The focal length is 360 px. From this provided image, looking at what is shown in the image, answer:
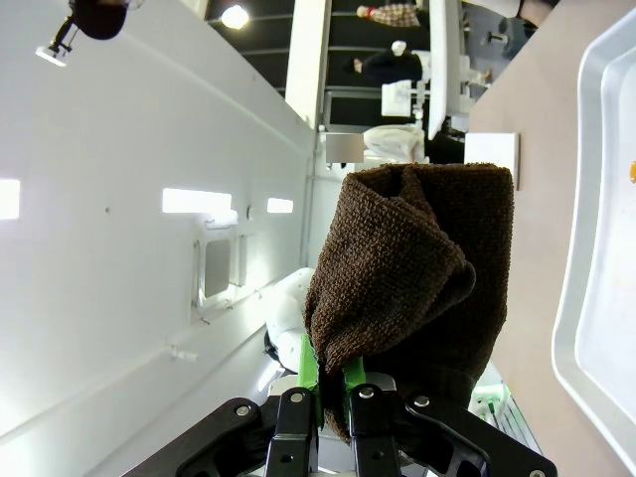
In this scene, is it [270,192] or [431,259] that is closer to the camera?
[431,259]

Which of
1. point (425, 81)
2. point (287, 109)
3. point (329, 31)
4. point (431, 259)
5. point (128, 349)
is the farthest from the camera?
point (329, 31)

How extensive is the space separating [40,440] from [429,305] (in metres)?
2.230

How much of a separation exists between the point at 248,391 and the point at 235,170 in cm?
255.3

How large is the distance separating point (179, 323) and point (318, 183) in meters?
3.279

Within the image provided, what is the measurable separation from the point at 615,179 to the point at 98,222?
2294 millimetres

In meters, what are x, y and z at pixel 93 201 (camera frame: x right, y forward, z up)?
(-1.324, 1.853, 0.269)

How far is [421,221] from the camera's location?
106 mm

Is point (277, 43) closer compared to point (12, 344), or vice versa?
point (12, 344)

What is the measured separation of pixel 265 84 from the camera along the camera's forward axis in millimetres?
3955

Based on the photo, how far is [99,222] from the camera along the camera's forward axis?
6.265ft

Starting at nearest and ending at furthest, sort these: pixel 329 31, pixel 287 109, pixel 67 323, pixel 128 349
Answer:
pixel 67 323, pixel 128 349, pixel 287 109, pixel 329 31

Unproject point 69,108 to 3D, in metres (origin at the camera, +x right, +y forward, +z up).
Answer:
(-1.367, 1.559, 0.758)

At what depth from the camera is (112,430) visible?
1.933m

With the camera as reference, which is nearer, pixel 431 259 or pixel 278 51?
pixel 431 259

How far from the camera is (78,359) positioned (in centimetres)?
172.9

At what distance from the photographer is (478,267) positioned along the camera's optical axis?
121 millimetres

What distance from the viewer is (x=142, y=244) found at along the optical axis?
2306 millimetres

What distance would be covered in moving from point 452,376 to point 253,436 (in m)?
0.079

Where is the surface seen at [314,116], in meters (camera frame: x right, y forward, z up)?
(-0.050, 5.186, 1.940)

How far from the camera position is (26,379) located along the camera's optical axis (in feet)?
4.392

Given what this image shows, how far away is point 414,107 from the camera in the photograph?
4746 mm

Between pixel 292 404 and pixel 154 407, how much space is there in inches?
112.96
